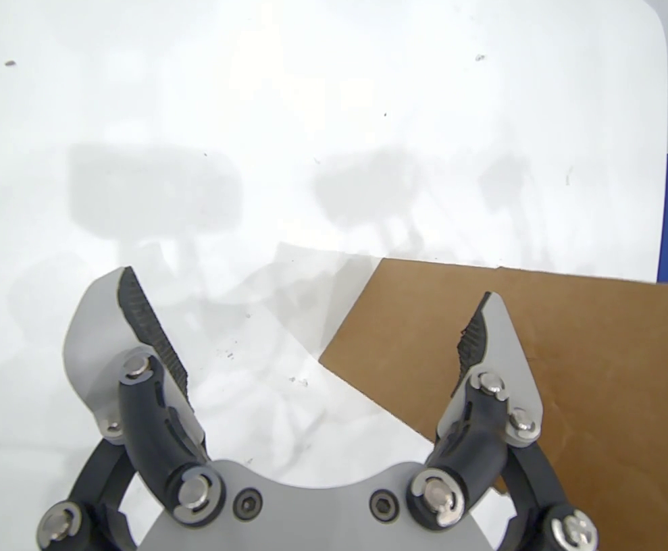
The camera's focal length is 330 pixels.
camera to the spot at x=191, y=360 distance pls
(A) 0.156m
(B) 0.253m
A
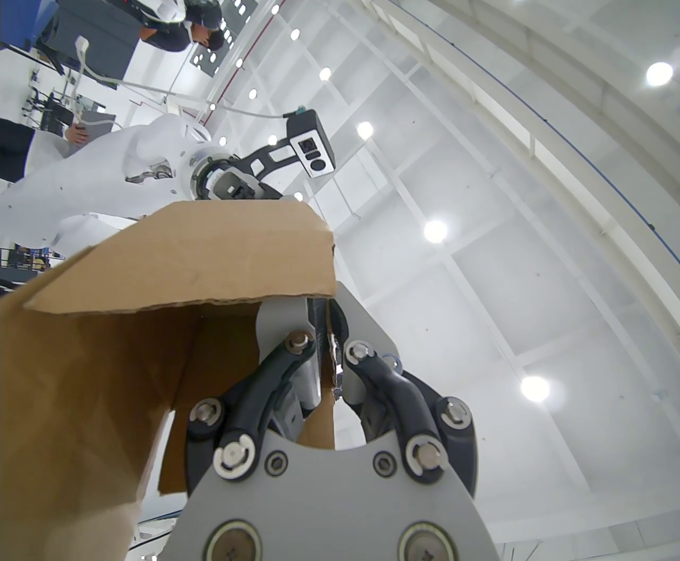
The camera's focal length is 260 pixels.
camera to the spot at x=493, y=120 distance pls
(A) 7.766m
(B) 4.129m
B
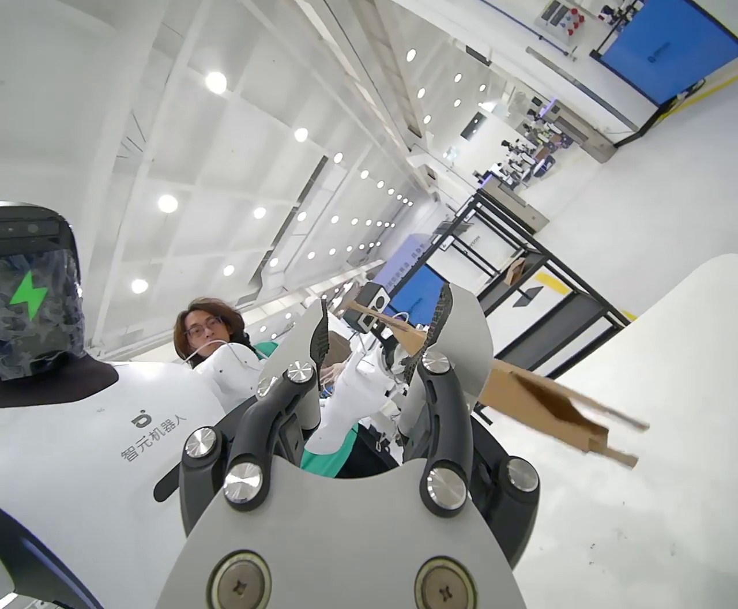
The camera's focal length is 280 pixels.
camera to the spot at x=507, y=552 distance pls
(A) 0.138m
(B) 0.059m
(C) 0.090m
B
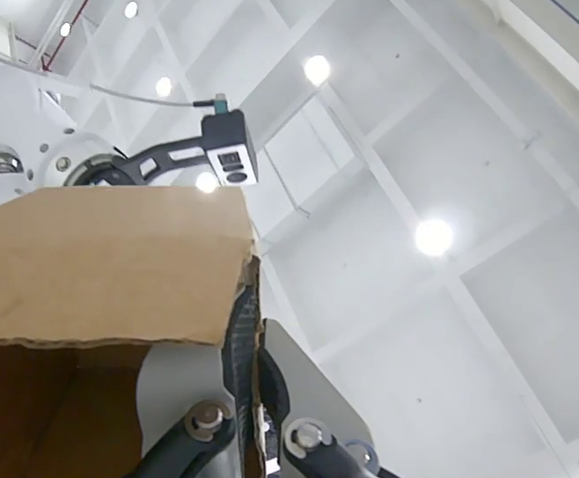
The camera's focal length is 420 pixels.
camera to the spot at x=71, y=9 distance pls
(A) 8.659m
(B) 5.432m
A
